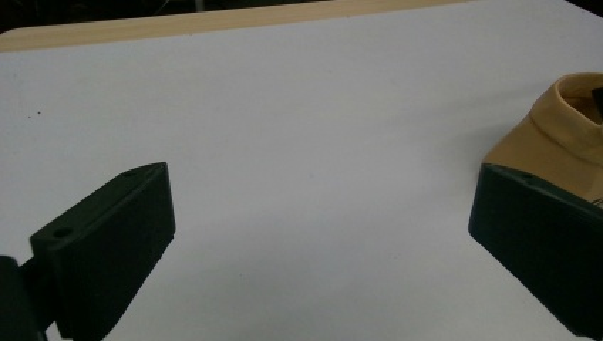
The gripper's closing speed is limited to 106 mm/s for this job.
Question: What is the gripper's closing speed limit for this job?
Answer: The closing speed limit is 106 mm/s.

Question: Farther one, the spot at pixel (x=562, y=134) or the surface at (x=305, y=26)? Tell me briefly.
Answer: The surface at (x=305, y=26) lies farther out.

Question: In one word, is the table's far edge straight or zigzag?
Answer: Straight

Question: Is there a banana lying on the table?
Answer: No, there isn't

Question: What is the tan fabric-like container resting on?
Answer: A white tabletop

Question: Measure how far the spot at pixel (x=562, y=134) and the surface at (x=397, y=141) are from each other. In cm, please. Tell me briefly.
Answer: roughly 10.7 cm

